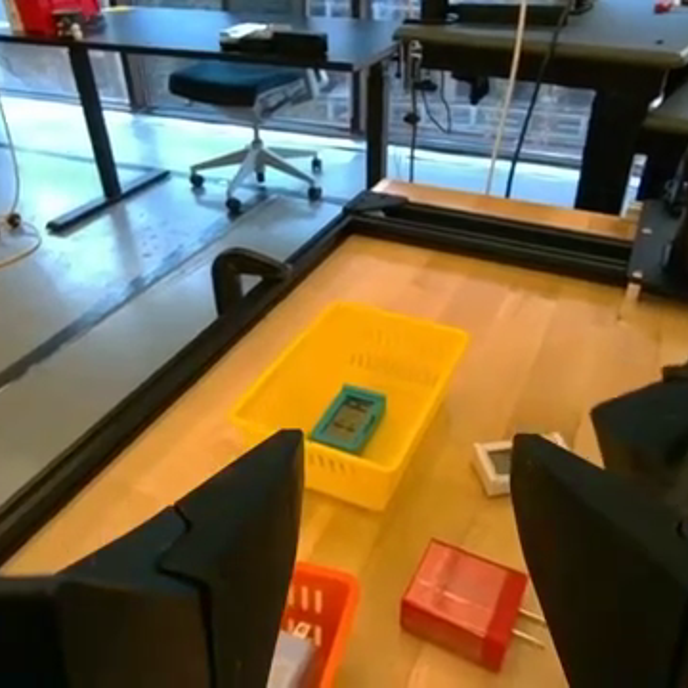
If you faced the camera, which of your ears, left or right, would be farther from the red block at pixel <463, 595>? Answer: Right.
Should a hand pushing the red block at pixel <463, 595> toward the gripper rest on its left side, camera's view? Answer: No.
